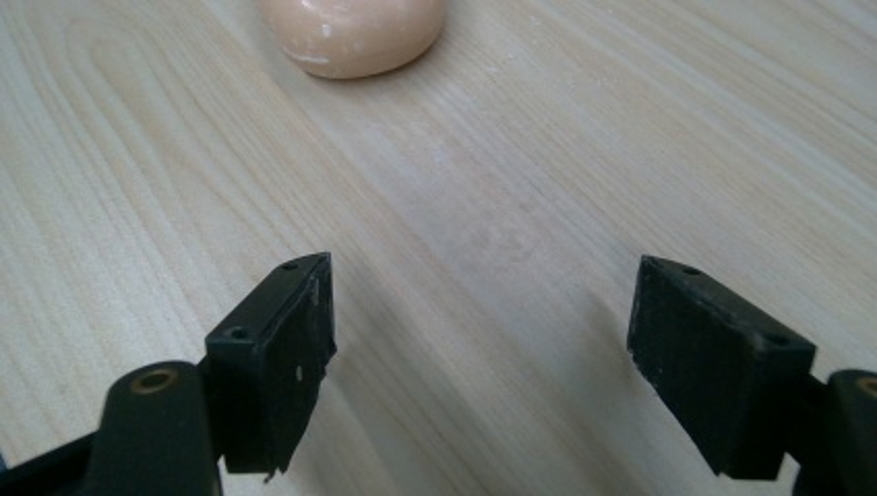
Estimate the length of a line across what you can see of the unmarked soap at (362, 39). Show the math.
Real size ≈ 4.5 cm
Edge pixels: (278, 39), (435, 39)
Size in pixels = 435 - 278 = 157 px
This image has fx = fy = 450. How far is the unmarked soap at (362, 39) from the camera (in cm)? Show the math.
Distance = focal length * real size / size in pixels = 450 * 4.5 / 157 = 12.9 cm
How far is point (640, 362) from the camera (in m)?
0.105
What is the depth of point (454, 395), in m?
0.107
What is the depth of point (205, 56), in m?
0.143
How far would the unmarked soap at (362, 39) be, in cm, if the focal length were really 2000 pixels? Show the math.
Distance = focal length * real size / size in pixels = 2000 * 4.5 / 157 = 57.3 cm
